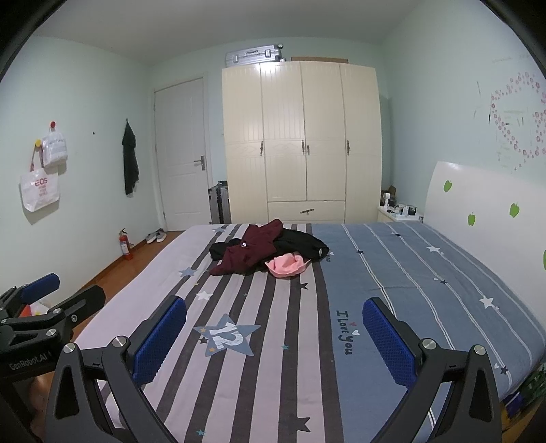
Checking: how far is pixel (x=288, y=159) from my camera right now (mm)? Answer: The camera is 1953 mm from pixel (x=288, y=159).
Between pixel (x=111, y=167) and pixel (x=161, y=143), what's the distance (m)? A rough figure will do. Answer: roughly 0.88 m
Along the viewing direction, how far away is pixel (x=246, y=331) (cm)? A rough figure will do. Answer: Depth: 61 cm.
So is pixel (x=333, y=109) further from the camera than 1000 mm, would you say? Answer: yes
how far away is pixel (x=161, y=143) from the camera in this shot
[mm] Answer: Roughly 2467 mm from the viewpoint.
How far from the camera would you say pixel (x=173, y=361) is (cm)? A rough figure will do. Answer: I'd estimate 48 cm.
